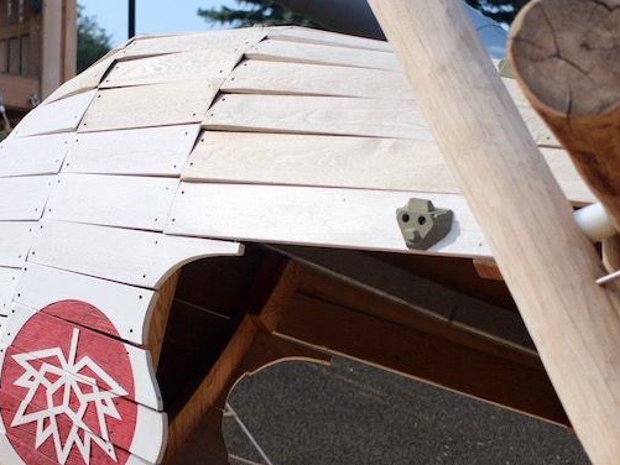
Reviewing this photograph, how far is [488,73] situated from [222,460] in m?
2.74

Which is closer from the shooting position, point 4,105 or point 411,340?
point 411,340

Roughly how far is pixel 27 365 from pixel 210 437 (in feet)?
3.59

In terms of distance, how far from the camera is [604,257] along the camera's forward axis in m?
2.32

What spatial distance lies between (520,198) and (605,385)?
0.40 m

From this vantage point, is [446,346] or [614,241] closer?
[614,241]

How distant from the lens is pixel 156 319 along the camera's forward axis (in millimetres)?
3712

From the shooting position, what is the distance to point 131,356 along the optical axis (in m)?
3.56

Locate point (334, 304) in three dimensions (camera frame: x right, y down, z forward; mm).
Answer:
(109, 321, 4914)

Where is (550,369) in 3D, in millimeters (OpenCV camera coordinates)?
(463, 264, 2156)

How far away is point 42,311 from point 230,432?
4685 mm

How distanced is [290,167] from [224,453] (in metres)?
1.79

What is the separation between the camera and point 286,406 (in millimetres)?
8730

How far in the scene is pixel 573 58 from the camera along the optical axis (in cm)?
185

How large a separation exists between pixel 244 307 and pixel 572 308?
2.78 m

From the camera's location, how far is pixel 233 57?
3.81 metres

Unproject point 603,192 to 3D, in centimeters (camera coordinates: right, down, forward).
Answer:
(54, -7, 207)

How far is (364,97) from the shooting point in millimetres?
3458

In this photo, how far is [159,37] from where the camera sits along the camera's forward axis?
4.38m

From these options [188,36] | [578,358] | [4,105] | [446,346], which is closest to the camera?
[578,358]

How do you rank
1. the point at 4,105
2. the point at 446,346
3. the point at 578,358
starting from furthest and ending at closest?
the point at 4,105 → the point at 446,346 → the point at 578,358

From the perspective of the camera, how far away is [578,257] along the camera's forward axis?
2.17 meters

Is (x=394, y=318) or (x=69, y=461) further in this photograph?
(x=394, y=318)
